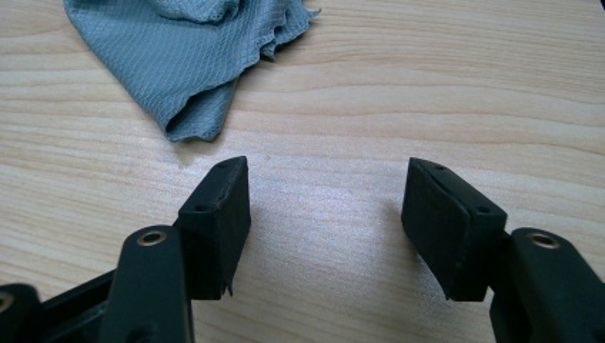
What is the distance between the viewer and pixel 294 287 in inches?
3.81

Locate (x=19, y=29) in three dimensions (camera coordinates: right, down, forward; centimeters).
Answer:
(-14.4, -7.2, 15.7)

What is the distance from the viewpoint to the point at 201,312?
9.3 cm

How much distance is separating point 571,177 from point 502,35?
8.3 cm

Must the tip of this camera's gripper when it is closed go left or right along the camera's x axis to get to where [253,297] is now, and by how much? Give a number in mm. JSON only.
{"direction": "left", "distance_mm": 24}

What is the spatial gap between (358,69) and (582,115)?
3.84 inches

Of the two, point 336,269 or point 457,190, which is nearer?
point 457,190

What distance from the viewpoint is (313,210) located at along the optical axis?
109 mm

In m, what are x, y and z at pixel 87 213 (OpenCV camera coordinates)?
(-0.075, 0.015, 0.108)

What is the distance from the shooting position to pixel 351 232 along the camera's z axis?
0.106 m

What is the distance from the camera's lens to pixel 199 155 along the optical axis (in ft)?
0.395

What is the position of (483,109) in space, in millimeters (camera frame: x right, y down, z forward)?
(78, -27, 133)

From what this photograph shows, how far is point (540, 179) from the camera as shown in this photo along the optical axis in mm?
116

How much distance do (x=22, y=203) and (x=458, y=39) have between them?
201 mm

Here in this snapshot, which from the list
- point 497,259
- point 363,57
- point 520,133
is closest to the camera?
point 497,259

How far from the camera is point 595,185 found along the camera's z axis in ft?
0.378

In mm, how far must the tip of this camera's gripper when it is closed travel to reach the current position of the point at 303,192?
8

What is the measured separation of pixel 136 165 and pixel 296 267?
7.2 cm

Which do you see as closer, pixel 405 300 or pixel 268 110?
pixel 405 300

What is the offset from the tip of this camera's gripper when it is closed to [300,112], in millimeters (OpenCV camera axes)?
(-10, -31, 19)

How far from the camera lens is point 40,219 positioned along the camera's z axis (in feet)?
0.352

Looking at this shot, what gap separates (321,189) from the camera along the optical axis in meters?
0.114

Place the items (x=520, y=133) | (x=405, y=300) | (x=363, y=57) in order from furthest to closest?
1. (x=363, y=57)
2. (x=520, y=133)
3. (x=405, y=300)

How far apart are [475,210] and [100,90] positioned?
152mm

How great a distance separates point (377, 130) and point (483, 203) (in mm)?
65

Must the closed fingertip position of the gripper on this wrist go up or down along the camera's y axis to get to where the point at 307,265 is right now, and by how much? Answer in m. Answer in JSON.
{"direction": "down", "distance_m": 0.024}

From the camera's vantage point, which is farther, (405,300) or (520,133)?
(520,133)
